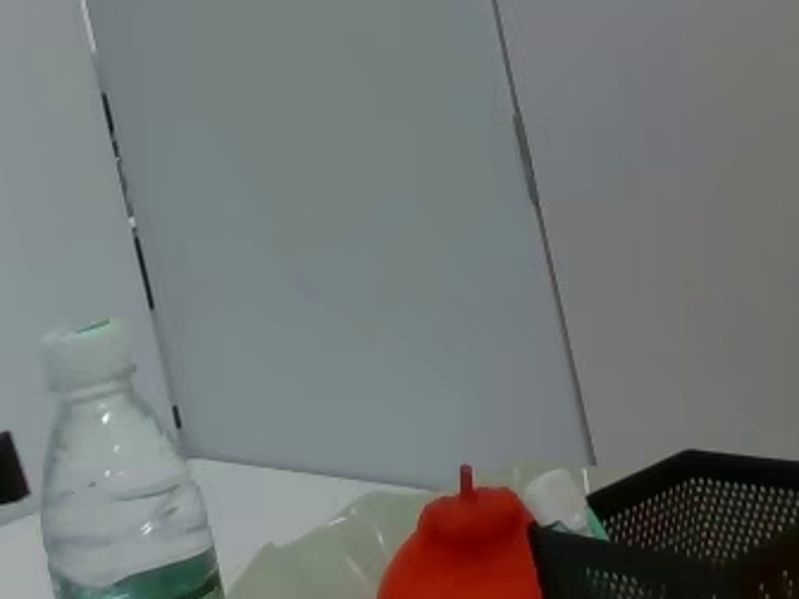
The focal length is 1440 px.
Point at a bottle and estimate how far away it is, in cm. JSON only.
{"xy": [125, 521], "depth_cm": 51.0}
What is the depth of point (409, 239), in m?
0.83
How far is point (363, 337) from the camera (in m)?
0.89
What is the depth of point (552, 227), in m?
0.74
